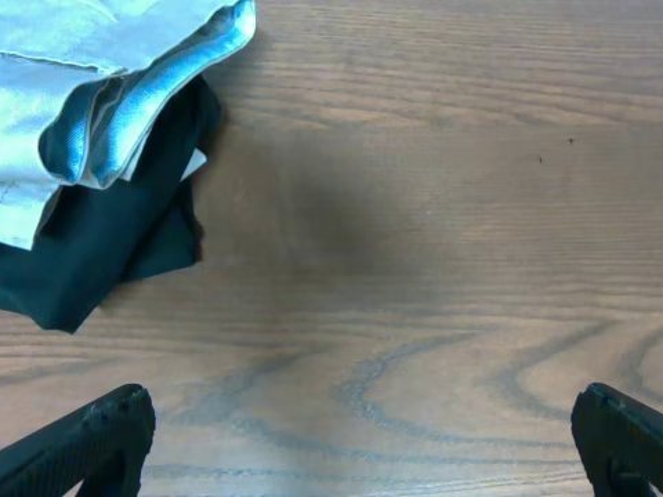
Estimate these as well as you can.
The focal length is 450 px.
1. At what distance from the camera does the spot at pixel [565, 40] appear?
42.6 centimeters
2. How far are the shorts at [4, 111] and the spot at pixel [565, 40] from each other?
46.1 centimeters
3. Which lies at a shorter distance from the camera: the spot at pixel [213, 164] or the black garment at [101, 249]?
the black garment at [101, 249]
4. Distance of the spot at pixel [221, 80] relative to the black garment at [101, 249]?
19.8 centimeters
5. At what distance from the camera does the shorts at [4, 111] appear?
17.5 centimeters
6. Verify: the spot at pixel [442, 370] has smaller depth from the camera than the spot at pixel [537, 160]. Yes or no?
yes
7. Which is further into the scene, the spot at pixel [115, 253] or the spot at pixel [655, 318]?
the spot at pixel [655, 318]
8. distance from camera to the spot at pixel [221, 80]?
39.7 centimeters
